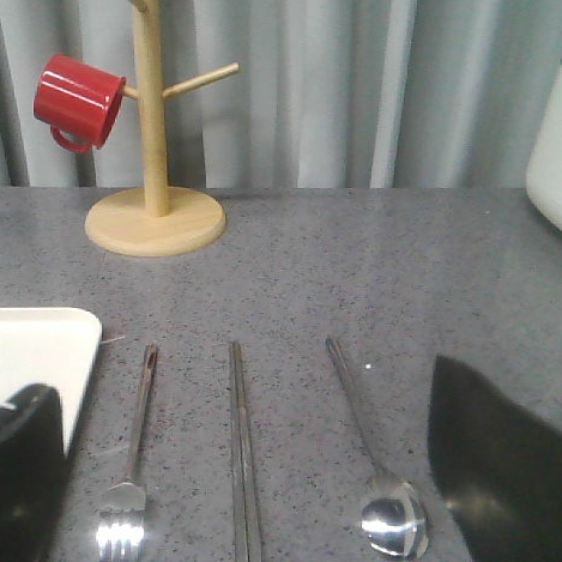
In which lateral direction, left or right, does the spoon sit relative to the gripper? Format: JSON
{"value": "right"}

The fork handle at pixel x=150, y=355: still ahead of the fingertips after they advance 46 centimeters in the direction they face? Format: JSON
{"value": false}

How far to go forward till I'm level with the spoon? Measure in cm. Roughly is fine. Format: JSON
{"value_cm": 16}

What side-to-side motion aligns the claw with the fork handle at pixel x=150, y=355? Measure in cm. Roughly is fine. Format: JSON Positive means right.
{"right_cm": -7}

